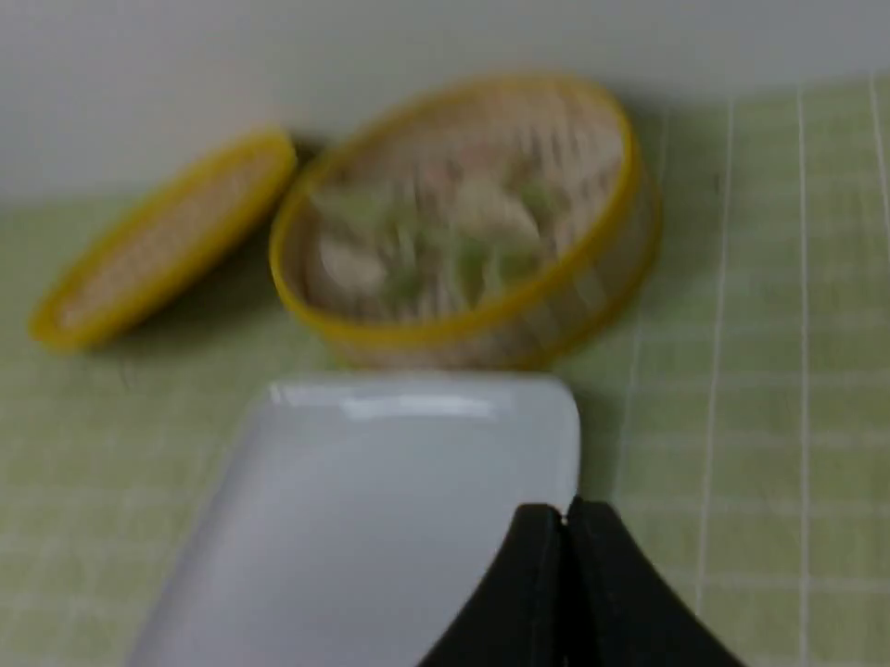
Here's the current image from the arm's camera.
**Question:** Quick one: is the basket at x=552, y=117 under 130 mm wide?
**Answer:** nope

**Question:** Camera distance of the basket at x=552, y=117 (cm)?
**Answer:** around 62 cm

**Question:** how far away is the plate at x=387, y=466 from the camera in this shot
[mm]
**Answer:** around 508 mm

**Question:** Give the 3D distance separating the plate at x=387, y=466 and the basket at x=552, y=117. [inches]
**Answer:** around 11 in

